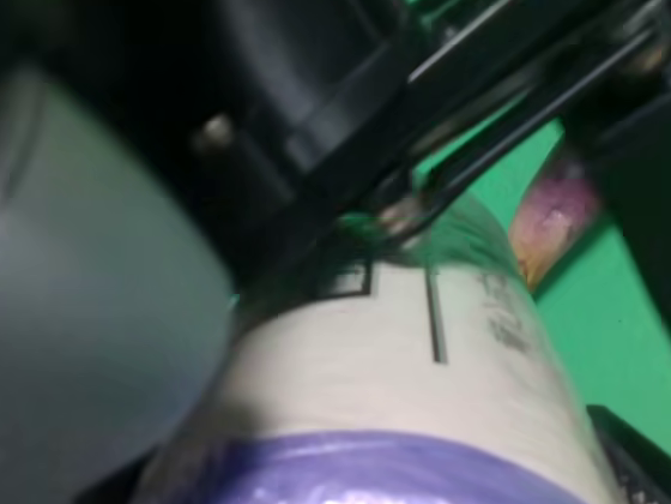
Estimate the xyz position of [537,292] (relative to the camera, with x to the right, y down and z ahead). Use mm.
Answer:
(107, 21, 381)

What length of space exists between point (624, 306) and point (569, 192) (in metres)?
0.070

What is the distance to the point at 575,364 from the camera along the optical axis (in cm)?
37.2

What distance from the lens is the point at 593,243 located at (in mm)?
381

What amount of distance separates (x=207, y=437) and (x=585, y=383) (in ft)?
1.070

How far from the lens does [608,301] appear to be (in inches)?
14.72

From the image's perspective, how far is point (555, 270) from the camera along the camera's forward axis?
382 millimetres

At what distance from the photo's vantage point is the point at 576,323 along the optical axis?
37.5 cm

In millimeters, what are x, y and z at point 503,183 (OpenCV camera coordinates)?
(93, -38, 397)

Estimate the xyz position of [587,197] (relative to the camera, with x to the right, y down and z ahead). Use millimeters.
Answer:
(123, -27, 352)

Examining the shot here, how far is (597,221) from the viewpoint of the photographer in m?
0.380

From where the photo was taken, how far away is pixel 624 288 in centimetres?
37.4

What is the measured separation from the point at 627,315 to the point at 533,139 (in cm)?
10.7

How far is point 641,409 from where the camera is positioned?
36.0 centimetres

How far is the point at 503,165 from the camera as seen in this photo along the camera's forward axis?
399 mm

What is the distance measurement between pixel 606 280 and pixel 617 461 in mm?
288
